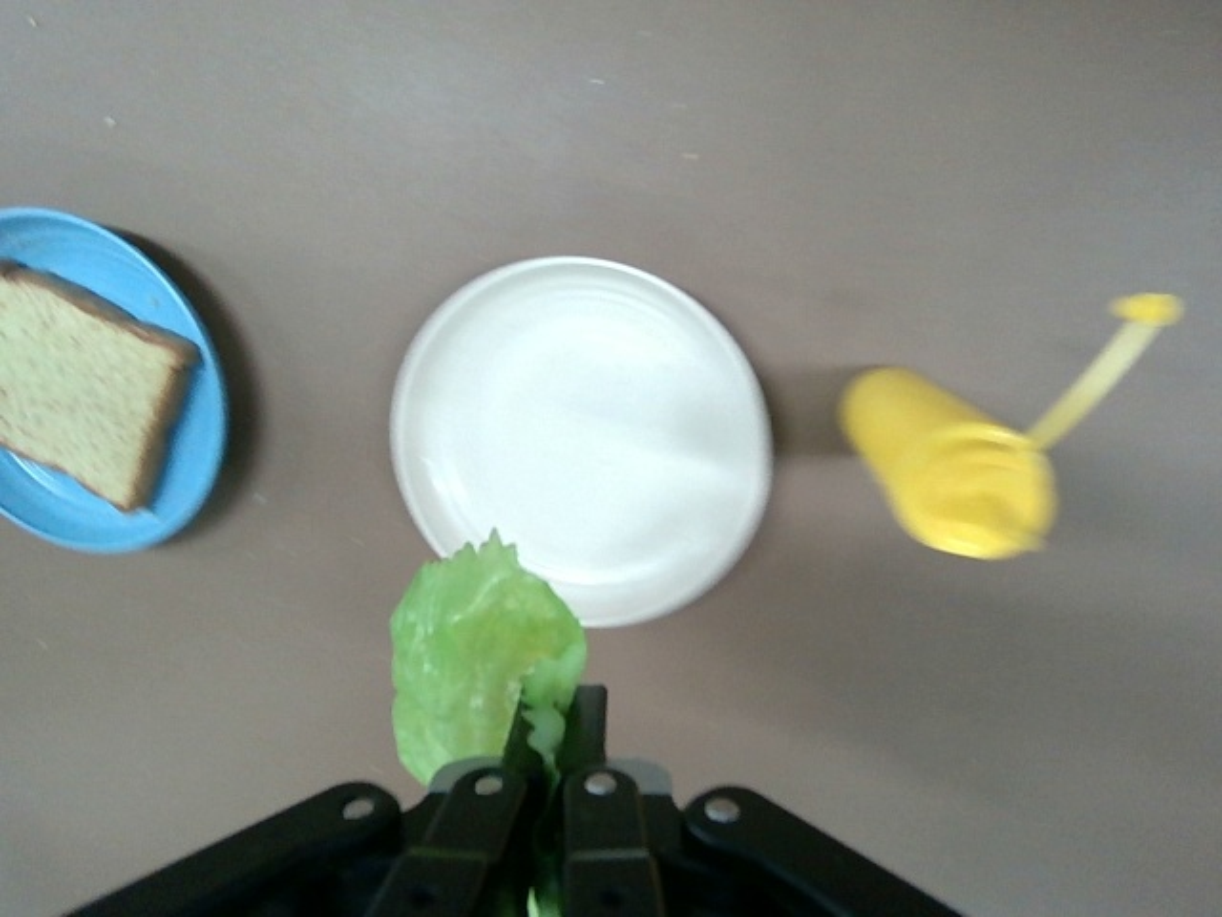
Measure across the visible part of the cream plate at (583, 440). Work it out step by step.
True span ≈ 20.2 cm
Opposite edges: (409, 347), (760, 520)
Span in pixels = √((760 − 409)² + (520 − 347)²) = 391 px
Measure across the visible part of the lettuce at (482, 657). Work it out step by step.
True span ≈ 4.6 cm
Opposite edges: (392, 659), (587, 655)
Span in pixels = √((587 − 392)² + (659 − 655)²) = 195 px
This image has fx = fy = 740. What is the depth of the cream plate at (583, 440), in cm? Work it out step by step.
Depth = focal length × true span / span in pixels = 740 × 20.2 / 391 = 38.2 cm
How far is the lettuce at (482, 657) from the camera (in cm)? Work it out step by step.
Depth = focal length × true span / span in pixels = 740 × 4.6 / 195 = 17.5 cm
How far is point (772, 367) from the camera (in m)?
0.38
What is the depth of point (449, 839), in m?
0.10
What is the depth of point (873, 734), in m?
0.43
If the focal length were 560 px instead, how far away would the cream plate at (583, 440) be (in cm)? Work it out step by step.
Depth = focal length × true span / span in pixels = 560 × 20.2 / 391 = 28.9 cm
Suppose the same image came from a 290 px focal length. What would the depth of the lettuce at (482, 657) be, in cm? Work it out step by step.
Depth = focal length × true span / span in pixels = 290 × 4.6 / 195 = 6.8 cm
